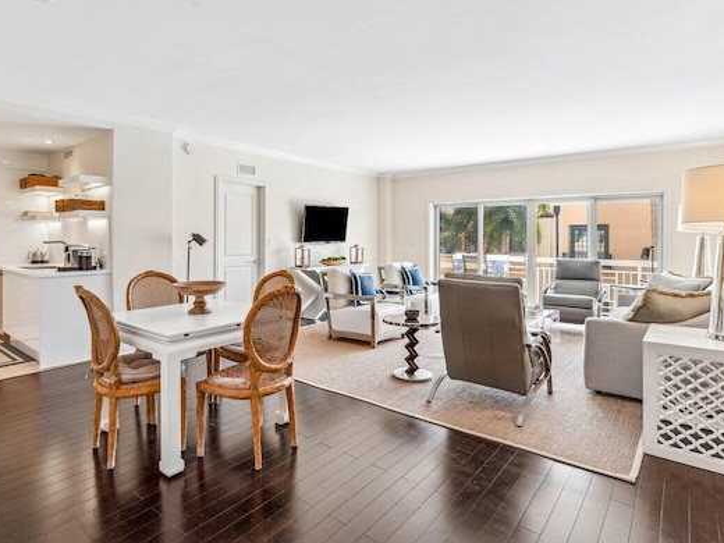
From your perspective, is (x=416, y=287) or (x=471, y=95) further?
(x=416, y=287)

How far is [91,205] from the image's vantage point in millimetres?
4770

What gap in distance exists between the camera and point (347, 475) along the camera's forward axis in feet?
8.20

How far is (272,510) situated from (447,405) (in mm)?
1708

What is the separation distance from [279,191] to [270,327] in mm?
4701

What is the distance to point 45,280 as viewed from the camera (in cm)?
429

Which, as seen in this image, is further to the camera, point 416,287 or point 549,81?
point 416,287

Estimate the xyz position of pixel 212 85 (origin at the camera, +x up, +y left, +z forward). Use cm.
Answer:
(163, 132, 388)

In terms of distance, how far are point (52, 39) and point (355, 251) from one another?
235 inches

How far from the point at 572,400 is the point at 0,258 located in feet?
21.9

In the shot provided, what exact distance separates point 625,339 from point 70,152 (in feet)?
20.5

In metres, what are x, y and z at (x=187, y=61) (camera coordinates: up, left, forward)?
(1.60, 1.34, 3.36)

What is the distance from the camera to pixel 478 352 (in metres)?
3.36

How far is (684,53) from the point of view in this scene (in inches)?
134

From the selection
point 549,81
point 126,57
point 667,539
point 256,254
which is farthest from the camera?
point 256,254

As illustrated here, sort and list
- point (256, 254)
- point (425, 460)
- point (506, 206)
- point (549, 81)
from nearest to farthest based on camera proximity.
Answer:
point (425, 460) < point (549, 81) < point (256, 254) < point (506, 206)

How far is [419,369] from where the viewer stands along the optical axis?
431 cm

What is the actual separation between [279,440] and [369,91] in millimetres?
3014

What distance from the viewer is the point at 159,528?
200cm

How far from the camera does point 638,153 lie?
667 cm

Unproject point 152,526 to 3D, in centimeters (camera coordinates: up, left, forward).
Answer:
(-115, 94, 201)

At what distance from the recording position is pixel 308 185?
745 centimetres

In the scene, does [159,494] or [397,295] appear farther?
[397,295]
